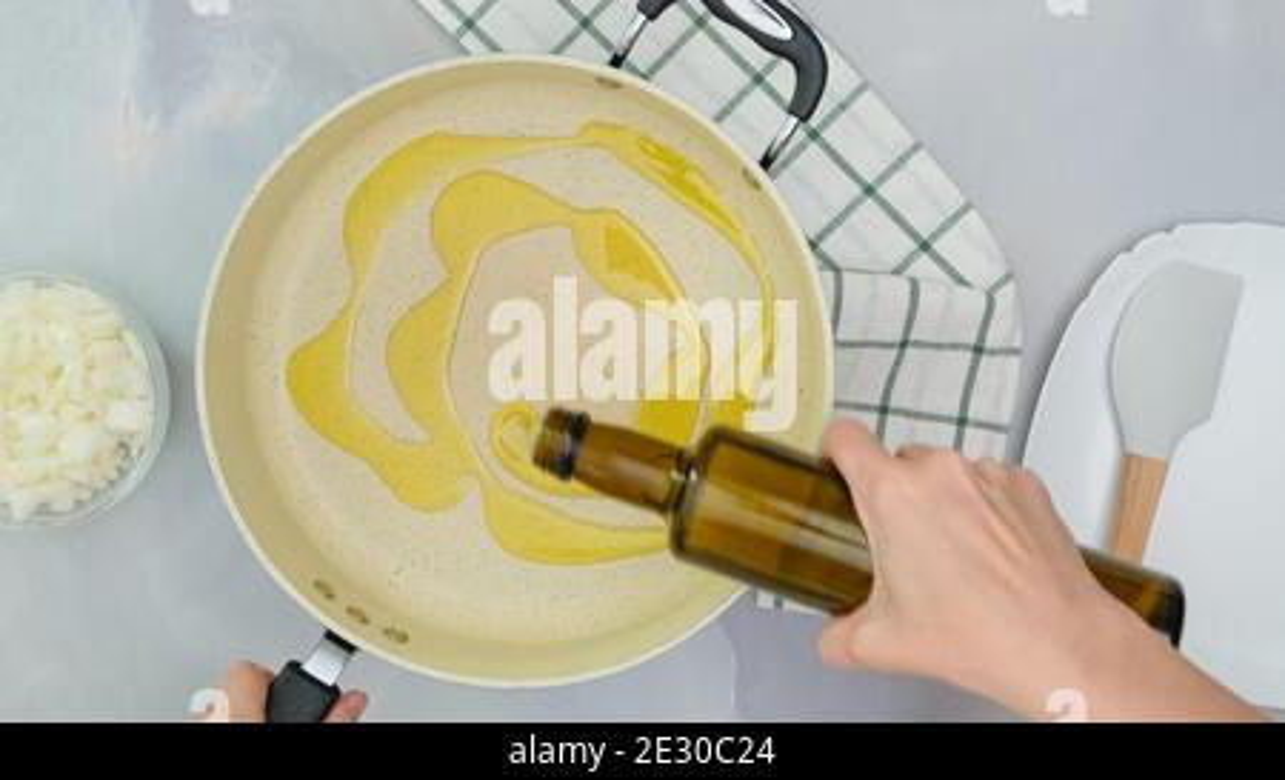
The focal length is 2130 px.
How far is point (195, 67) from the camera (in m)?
1.018
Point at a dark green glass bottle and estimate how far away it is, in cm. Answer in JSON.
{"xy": [775, 512], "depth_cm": 84.7}
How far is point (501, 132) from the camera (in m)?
0.996
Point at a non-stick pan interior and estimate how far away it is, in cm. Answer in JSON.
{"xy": [338, 492], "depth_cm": 101.6}
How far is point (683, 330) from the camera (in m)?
1.005
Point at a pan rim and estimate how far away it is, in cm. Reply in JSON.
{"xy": [252, 204], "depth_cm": 93.9}
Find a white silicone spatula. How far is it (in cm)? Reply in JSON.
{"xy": [1166, 384], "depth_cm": 101.6}
